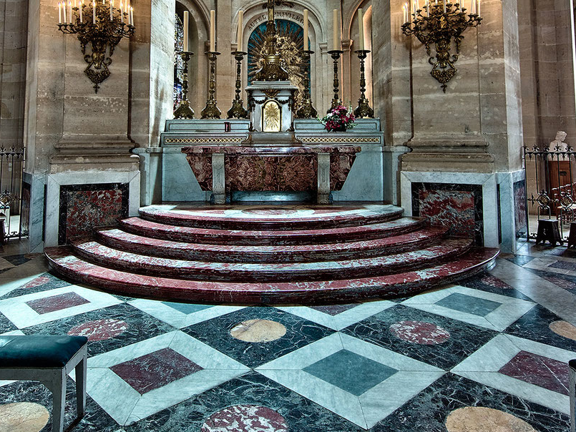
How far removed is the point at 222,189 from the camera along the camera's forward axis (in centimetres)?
676

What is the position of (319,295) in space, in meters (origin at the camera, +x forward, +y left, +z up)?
(4.28, -0.25, -0.58)

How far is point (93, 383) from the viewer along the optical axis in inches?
117

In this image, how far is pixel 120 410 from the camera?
270cm

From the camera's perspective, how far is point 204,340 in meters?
3.53

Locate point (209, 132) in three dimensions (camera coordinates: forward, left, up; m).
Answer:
(7.34, 1.30, 1.44)

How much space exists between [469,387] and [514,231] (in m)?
3.57

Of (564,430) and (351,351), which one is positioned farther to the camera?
(351,351)

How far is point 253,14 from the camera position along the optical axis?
42.0 feet

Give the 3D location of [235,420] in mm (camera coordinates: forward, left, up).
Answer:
(2631, 277, -951)

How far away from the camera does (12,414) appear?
105 inches

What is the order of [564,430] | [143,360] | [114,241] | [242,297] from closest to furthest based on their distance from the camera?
[564,430], [143,360], [242,297], [114,241]

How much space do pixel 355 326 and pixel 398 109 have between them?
359cm

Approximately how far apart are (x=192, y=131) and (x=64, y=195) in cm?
231

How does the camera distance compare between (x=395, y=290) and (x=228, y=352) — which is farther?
(x=395, y=290)

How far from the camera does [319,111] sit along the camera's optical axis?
13046 millimetres

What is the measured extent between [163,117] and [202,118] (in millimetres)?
801

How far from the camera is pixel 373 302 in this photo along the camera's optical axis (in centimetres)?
437

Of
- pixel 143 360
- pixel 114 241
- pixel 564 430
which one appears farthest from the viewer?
pixel 114 241

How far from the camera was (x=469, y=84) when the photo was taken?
5.82 meters

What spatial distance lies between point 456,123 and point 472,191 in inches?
34.8

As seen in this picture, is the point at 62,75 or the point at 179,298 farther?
the point at 62,75

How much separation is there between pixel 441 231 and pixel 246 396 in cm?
372
